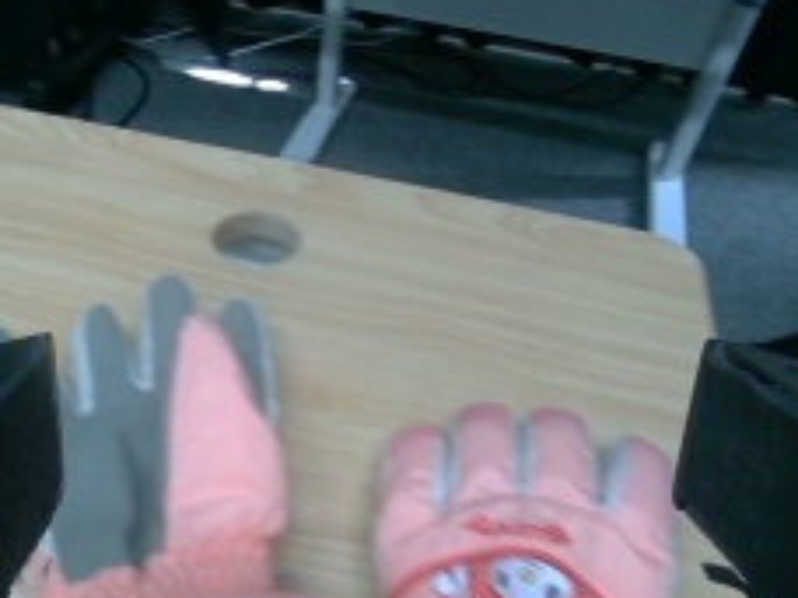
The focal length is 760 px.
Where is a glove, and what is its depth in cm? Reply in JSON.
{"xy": [523, 526], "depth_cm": 25.4}
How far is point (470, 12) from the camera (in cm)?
150.2
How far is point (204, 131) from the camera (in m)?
1.661
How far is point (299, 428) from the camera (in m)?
0.338
